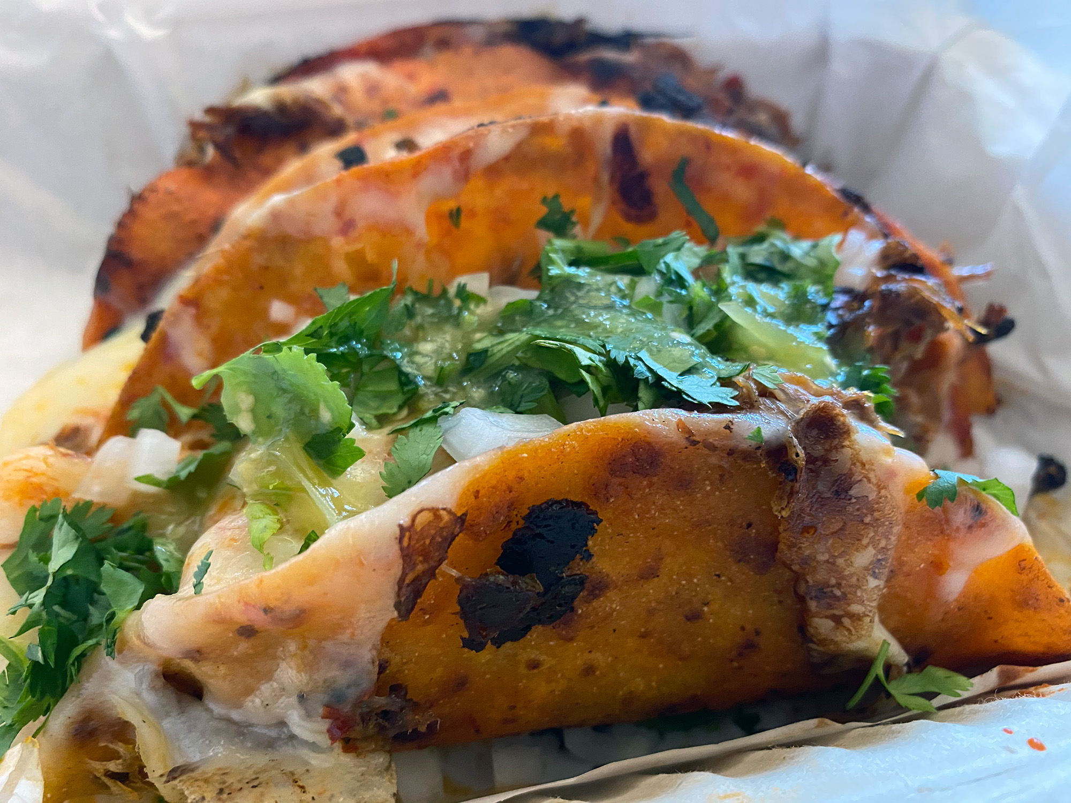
Prompt: Depth-wise, which is further back, the cilantro leaf near (280, 395) or the taco near (377, 99)?
Response: The taco

Prompt: What's the distance between the crispy tortilla near (510, 237) and the cilantro leaf near (280, 395)?
Response: 5.1 centimeters

Prompt: Is the surface at (442, 574) nearer to the camera than the crispy tortilla near (510, 237), or the other way round?
Response: The surface at (442, 574)

Prompt: Please report the distance between the lens and the surface at (995, 459).
Response: 18.4 centimeters

Prompt: Checking: how far is the diced white onion near (489, 430) from my camera right now?
Response: 12.4 centimeters

